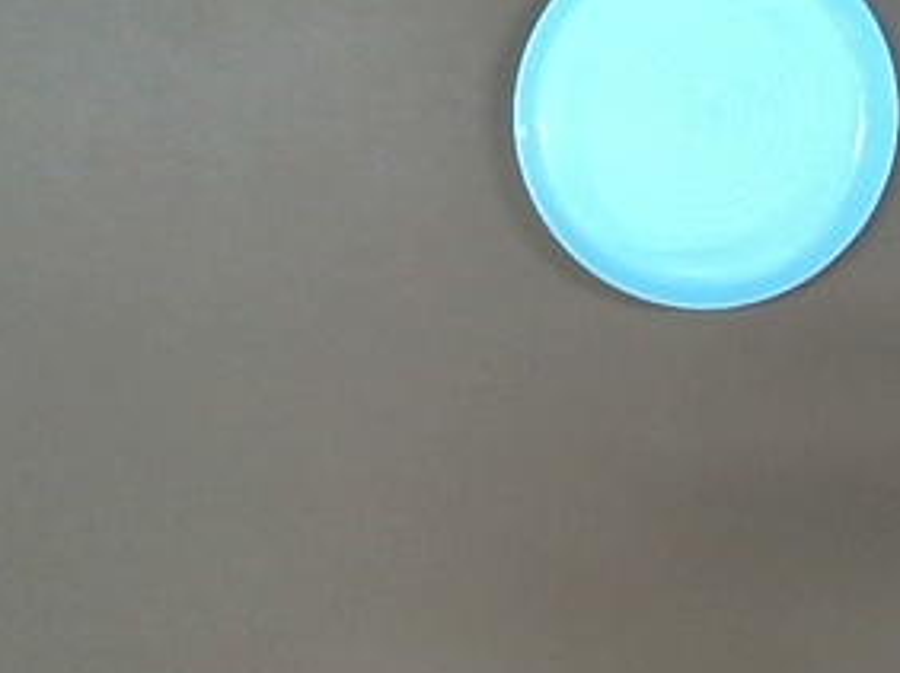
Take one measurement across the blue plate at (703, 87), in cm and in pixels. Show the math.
True size ≈ 18.6 cm
Edge pixels: (515, 114), (898, 114)
Size in pixels = 898 - 515 = 383 px
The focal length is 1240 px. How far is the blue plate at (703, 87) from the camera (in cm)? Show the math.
Distance = focal length × true size / size in pixels = 1240 × 18.6 / 383 = 60.2 cm
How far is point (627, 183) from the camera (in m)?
0.613
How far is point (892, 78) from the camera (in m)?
0.599
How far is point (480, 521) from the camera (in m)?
0.638
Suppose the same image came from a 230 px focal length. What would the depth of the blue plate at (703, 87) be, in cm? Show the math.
Distance = focal length × true size / size in pixels = 230 × 18.6 / 383 = 11.2 cm
